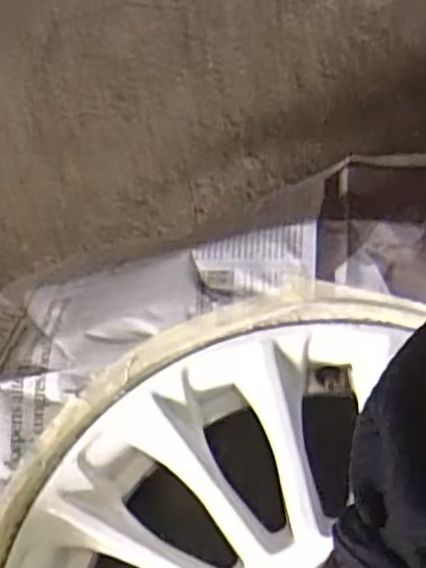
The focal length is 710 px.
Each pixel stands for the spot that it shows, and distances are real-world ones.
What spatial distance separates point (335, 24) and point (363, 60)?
0.05 meters

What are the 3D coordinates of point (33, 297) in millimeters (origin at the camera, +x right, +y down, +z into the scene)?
(-130, 11, 528)

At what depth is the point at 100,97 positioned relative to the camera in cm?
75.6

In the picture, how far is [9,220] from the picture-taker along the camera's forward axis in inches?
28.69

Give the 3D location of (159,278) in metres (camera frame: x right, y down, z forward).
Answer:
(-0.035, -0.003, 0.474)

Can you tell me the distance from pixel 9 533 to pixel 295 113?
493mm

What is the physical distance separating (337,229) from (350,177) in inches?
2.65

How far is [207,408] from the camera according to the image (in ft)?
1.65

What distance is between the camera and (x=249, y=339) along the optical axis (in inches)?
18.68

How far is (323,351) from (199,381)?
0.09 metres

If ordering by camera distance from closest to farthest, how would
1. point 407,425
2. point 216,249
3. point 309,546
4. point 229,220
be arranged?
point 407,425, point 309,546, point 216,249, point 229,220

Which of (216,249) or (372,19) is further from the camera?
(372,19)

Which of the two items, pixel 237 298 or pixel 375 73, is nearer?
pixel 237 298

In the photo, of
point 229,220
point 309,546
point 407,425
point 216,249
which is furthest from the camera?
point 229,220

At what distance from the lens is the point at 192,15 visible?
0.78m

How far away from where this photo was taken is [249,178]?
71.7cm

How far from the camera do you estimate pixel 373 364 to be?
1.563 feet

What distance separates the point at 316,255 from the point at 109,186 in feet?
1.07

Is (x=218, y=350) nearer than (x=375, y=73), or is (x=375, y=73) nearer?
(x=218, y=350)

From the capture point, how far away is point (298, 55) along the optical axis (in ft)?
2.51

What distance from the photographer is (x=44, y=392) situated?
454 mm

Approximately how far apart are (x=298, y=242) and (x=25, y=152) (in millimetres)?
387

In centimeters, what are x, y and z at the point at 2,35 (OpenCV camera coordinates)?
(-22.0, -26.0, 80.2)
